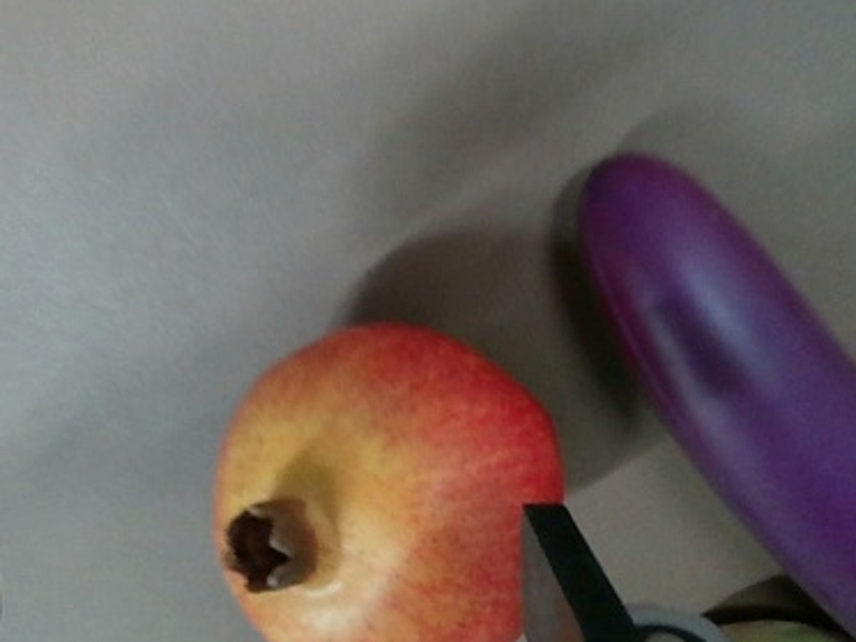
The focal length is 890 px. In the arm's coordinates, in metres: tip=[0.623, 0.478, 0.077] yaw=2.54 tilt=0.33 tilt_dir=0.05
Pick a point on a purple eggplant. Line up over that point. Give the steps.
Purple eggplant: pixel (783, 396)
Where the gripper would land: (273, 498)
Gap right in the image: about 0.094 m
Gap up in the image: about 0.018 m
Image right, in the arm's axes = (cos(yaw), sin(yaw)) = (cos(2.54), sin(2.54)) = (-0.824, 0.566)
Image up, in the arm's axes = (-sin(yaw), cos(yaw)) = (-0.566, -0.824)
Move = gap right * image right + gap up * image up = 0.094 * (-0.824, 0.566) + 0.018 * (-0.566, -0.824) = (-0.088, 0.038) m
Goal = tip + move = (0.623, 0.478) + (-0.088, 0.038) = (0.535, 0.516) m
Length of the move = sqrt((-0.088)^2 + 0.038^2) = 0.096 m
Lined up to begin with (within 0.02 m)? 0.096 >= 0.02, so no
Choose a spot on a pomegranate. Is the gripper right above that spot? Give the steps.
Pomegranate: pixel (387, 502)
Where the gripper would land: (273, 498)
Gap right in the image: about 0.022 m
Gap up in the image: about 0.002 m
Image right, in the arm's axes = (cos(yaw), sin(yaw)) = (cos(2.54), sin(2.54)) = (-0.824, 0.566)
Image up, in the arm's axes = (-sin(yaw), cos(yaw)) = (-0.566, -0.824)
Move = gap right * image right + gap up * image up = 0.022 * (-0.824, 0.566) + 0.002 * (-0.566, -0.824) = (-0.019, 0.011) m
Goal = tip + move = (0.623, 0.478) + (-0.019, 0.011) = (0.604, 0.489) m
Length of the move = sqrt((-0.019)^2 + 0.011^2) = 0.022 m
Lined up (within 0.02 m)? 0.022 >= 0.02, so no
